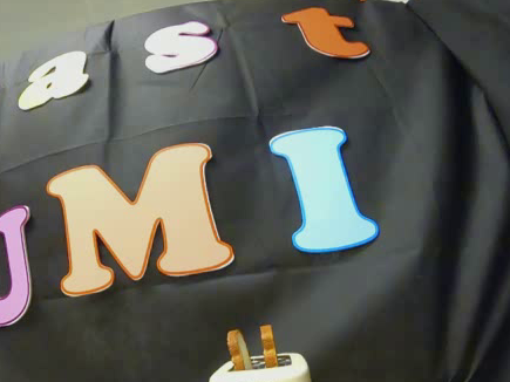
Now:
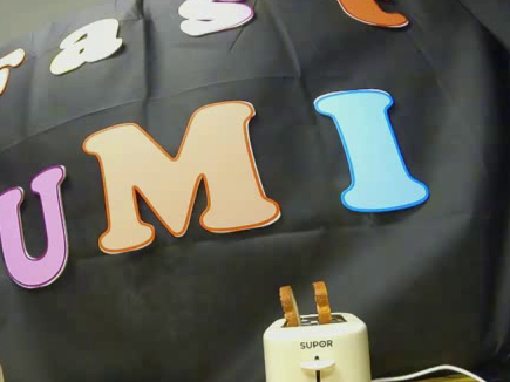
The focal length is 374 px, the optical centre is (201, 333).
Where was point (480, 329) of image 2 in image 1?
[432, 360]
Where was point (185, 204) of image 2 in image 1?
[143, 248]
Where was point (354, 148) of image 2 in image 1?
[306, 188]
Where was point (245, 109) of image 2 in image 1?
[203, 152]
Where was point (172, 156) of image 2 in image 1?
[131, 200]
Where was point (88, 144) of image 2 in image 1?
[51, 186]
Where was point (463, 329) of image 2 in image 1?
[416, 361]
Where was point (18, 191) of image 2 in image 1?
out of view
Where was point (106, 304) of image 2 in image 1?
[68, 344]
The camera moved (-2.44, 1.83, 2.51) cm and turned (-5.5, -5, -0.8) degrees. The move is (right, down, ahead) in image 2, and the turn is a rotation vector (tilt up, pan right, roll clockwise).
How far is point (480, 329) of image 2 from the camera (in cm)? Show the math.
Same point in image 1: (432, 360)
Lens distortion: too large to triangulate
Depth by eye ≈ 54.5 cm
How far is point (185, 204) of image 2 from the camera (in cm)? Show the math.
Same point in image 1: (143, 248)
Lens distortion: too large to triangulate
Depth by eye ≈ 73.5 cm
